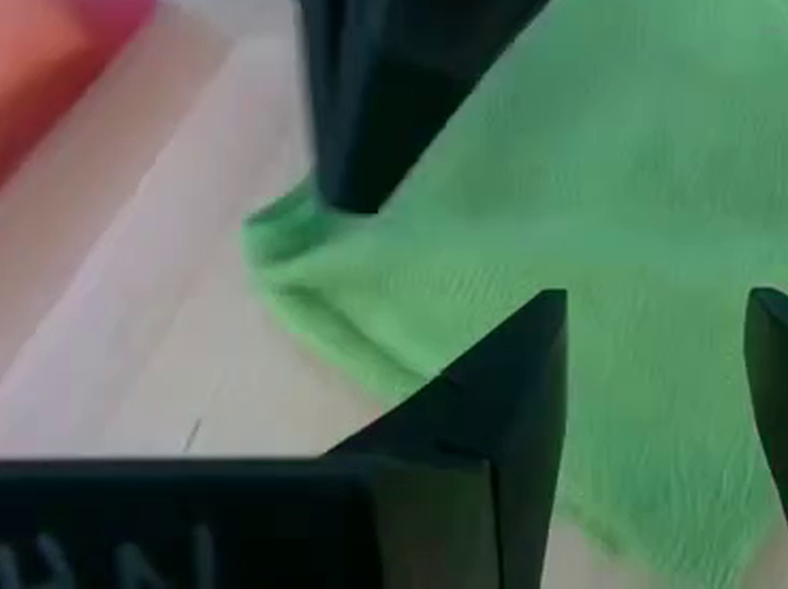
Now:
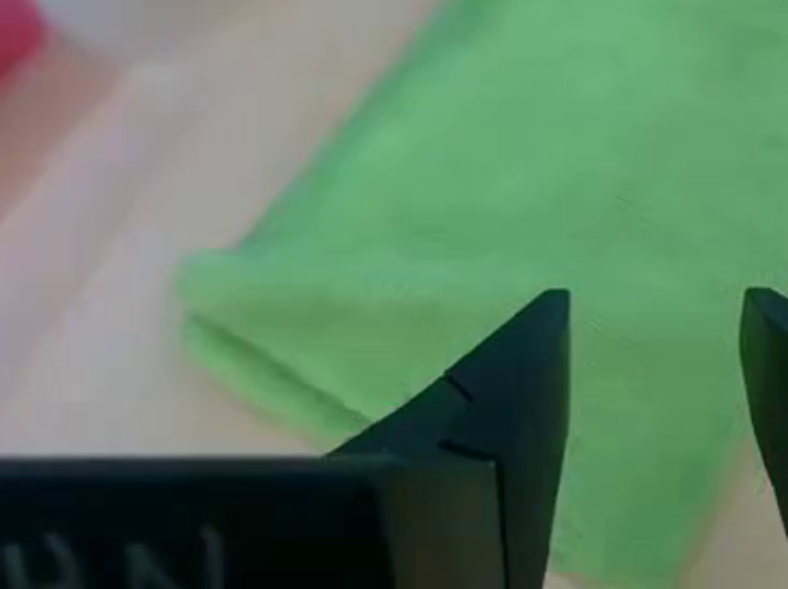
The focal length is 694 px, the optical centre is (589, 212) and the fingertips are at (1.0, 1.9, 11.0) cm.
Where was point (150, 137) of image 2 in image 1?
[264, 115]
